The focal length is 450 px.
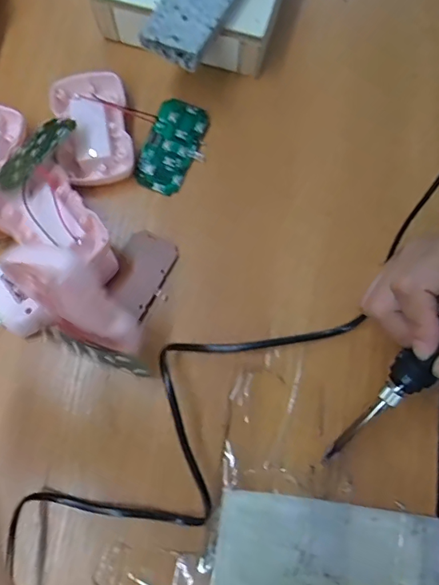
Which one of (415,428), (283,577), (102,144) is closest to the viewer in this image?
(283,577)

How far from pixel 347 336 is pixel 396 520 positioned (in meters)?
0.119

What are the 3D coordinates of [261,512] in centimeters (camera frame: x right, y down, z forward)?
(2.7, 14.0, 28.7)

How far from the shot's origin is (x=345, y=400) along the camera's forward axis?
311 millimetres

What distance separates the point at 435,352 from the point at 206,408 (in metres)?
0.152

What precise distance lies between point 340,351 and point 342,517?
10.6 centimetres

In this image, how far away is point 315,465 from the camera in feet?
0.981

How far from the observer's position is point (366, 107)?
375 mm

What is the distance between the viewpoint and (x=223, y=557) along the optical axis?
0.926 feet

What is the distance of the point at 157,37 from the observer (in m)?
0.311

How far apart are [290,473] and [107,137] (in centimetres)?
27.7

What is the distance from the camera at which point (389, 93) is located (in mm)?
371

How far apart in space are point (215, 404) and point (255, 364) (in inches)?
1.54

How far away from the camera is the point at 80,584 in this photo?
284 mm

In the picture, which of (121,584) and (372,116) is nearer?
(121,584)

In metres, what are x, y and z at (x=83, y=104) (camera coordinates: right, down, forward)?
(-0.105, -0.144, 0.347)

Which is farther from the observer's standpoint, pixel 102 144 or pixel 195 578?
pixel 102 144

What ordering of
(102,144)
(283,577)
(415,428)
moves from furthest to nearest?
(102,144) → (415,428) → (283,577)

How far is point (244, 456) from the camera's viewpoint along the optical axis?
11.91 inches

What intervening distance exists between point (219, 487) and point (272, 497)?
35mm

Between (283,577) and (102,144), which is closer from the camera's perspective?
(283,577)

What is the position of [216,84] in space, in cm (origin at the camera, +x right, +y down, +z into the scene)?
(-0.2, -17.4, 37.8)

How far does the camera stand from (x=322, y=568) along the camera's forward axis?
0.917 ft
